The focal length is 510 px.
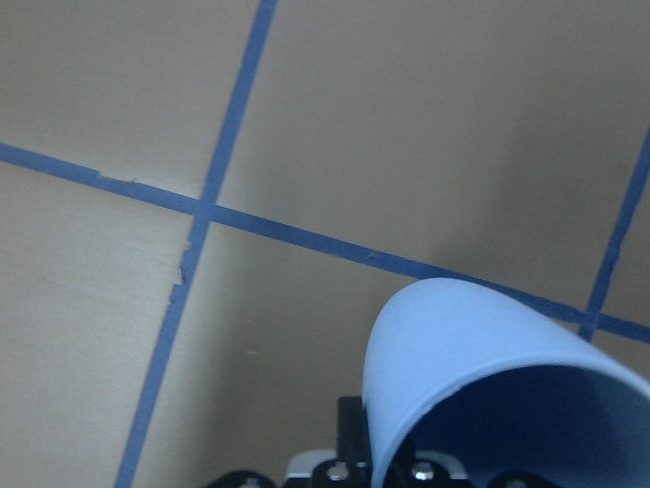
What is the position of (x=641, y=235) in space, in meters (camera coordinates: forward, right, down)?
(0.306, 0.191, -0.005)

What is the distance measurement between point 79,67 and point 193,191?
0.095 meters

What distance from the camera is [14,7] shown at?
0.288m

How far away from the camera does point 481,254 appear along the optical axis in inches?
11.99

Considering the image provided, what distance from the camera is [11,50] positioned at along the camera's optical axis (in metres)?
0.289

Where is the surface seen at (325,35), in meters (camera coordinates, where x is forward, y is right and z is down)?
(0.294, 0.000, -0.120)

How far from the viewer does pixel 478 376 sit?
13.4 cm

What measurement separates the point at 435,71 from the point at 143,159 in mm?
177

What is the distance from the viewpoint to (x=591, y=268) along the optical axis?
1.006ft

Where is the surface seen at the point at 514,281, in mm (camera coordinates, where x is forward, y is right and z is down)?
(306, 114, 23)

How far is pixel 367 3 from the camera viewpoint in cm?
29.3

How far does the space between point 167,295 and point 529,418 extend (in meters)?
0.207

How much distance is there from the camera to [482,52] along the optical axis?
29.7 cm

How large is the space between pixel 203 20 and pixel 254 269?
146 millimetres

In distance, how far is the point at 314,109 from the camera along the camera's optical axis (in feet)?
0.972

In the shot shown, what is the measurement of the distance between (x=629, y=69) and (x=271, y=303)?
252 mm

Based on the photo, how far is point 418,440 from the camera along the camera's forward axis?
0.616 ft

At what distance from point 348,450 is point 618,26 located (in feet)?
0.979
